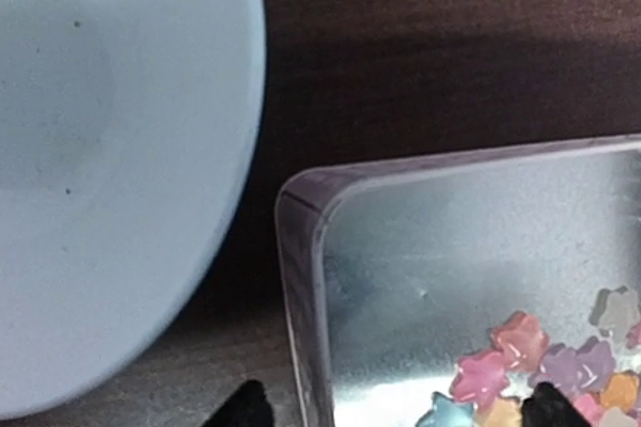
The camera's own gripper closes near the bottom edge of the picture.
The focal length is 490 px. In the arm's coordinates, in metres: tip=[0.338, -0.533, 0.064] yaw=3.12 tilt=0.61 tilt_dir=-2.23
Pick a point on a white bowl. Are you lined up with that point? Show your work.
White bowl: at (91, 12)
Going straight down, the gripper lands at: (337, 343)
Offset right in the picture ~ -0.069 m
Offset up in the picture ~ 0.089 m
Picture right, in the arm's axes = (cos(yaw), sin(yaw)) = (cos(3.12), sin(3.12)) = (-1.000, 0.022)
Picture up, in the arm's axes = (-sin(yaw), cos(yaw)) = (-0.022, -1.000)
Move = offset right * picture right + offset up * picture up = -0.069 * (-1.000, 0.022) + 0.089 * (-0.022, -1.000) = (0.067, -0.091) m
Target = tip + move = (0.338, -0.533) + (0.067, -0.091) = (0.405, -0.624) m
Length of the move = sqrt(0.067**2 + (-0.091)**2) = 0.113 m
Lined up (within 0.02 m)? 0.113 >= 0.02, so no
